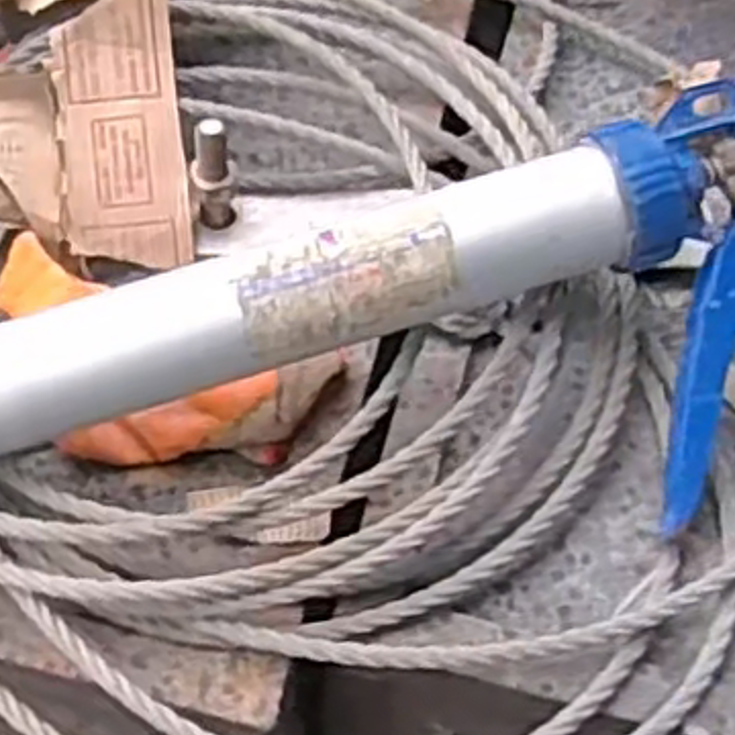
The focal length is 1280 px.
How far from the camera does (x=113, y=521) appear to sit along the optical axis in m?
0.522

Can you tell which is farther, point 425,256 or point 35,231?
point 35,231

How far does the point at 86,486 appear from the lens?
0.577 m

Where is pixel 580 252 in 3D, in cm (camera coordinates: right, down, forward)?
(9.0, -4.9, 55.0)

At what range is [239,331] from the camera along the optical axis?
0.521 meters

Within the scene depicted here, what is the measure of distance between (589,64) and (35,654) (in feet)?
1.524

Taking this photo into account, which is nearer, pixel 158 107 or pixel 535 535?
pixel 535 535

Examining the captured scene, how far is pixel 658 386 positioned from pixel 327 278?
7.24 inches

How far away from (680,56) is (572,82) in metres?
0.067

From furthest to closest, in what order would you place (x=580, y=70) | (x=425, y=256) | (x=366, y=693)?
1. (x=580, y=70)
2. (x=366, y=693)
3. (x=425, y=256)

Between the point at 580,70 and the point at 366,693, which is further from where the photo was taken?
the point at 580,70

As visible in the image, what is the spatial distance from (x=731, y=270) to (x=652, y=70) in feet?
0.711

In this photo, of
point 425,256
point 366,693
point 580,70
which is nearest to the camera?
point 425,256

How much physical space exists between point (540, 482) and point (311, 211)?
204 millimetres

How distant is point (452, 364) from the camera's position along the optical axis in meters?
0.623

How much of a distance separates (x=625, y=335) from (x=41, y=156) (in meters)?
0.304

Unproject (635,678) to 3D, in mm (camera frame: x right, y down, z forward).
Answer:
(110, 128, 537)

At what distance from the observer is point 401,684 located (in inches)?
23.45

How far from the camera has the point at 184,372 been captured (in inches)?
20.75

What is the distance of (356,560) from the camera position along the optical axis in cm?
52.0

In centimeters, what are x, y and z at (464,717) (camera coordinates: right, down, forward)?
(4.3, 15.6, 57.9)

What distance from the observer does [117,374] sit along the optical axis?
52.4 cm

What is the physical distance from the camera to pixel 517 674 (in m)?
0.530
